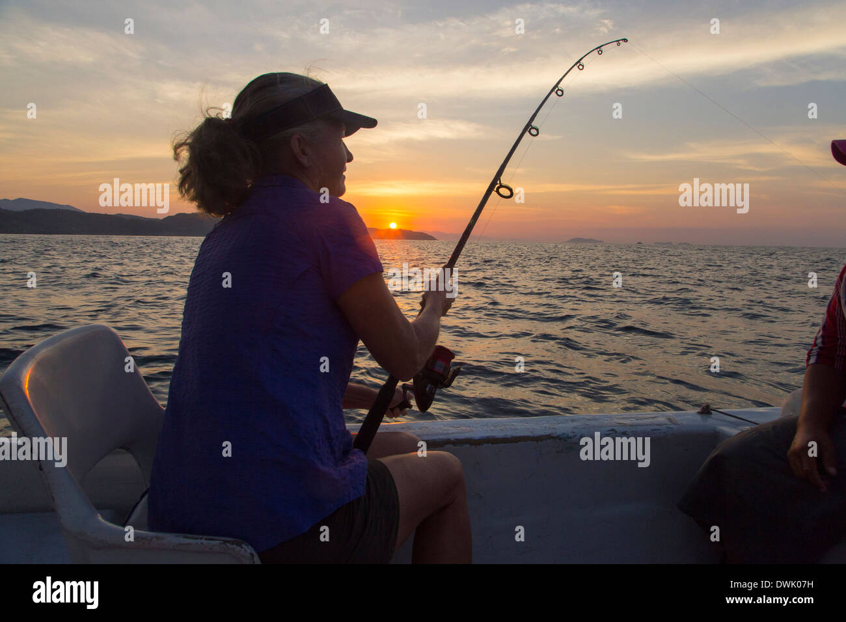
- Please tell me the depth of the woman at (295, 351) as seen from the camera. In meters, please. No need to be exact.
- 1.12 meters
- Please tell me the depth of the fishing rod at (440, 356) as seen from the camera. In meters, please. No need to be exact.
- 1.66 meters
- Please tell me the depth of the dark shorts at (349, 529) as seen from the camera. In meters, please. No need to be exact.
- 1.14 meters
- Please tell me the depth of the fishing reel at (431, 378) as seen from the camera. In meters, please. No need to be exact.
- 1.65 meters
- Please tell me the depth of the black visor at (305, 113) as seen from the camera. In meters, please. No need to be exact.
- 1.25 meters
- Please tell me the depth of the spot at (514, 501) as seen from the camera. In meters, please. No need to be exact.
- 1.77 meters
